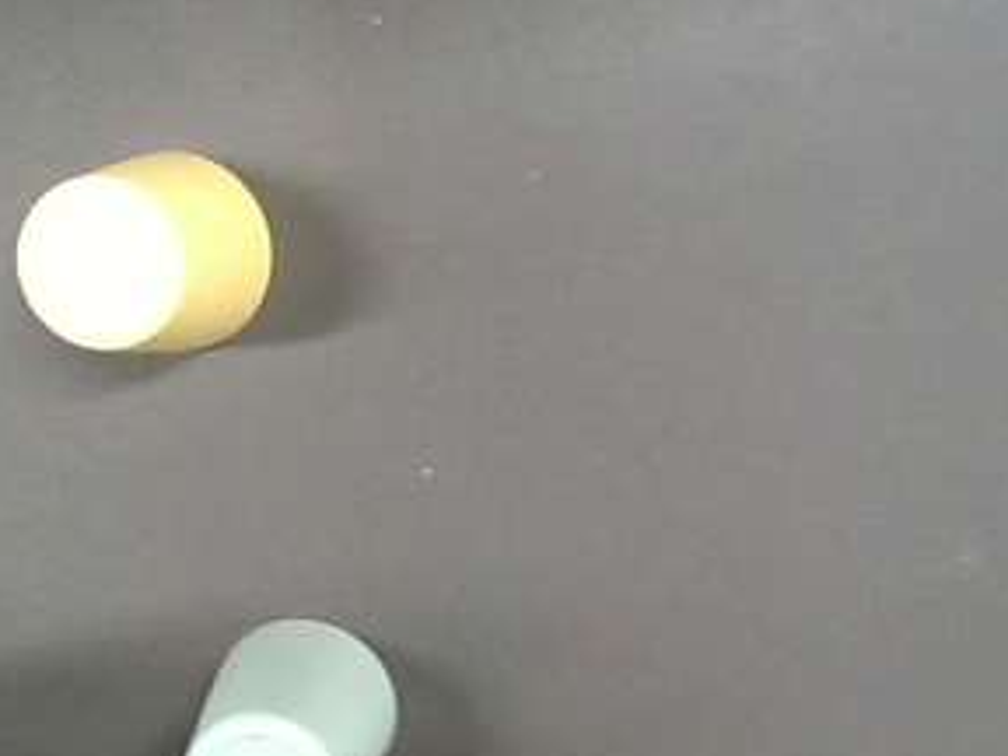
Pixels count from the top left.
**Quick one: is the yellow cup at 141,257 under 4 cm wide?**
no

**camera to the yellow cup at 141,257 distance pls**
43.6 cm.

